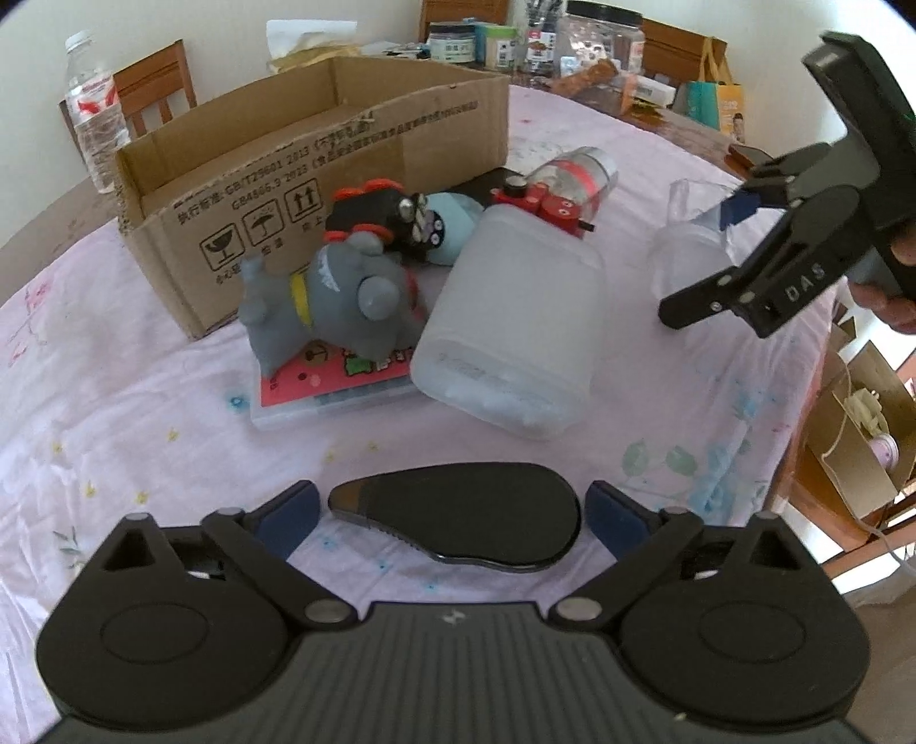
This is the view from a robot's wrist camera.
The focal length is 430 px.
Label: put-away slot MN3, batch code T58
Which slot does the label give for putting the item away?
The label gives slot MN3.
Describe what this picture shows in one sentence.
A black gripper is at a smooth dark object on a cloth-covered table, with toys, a translucent container and an open cardboard box behind it and a second gripper at the right.
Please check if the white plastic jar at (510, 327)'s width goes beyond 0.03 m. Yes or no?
Yes
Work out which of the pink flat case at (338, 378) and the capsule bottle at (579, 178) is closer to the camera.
The pink flat case sits closer.
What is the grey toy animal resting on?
A flat red or pink case
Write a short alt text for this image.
Robot gripper at a cluttered table with toys, containers and a cardboard box.
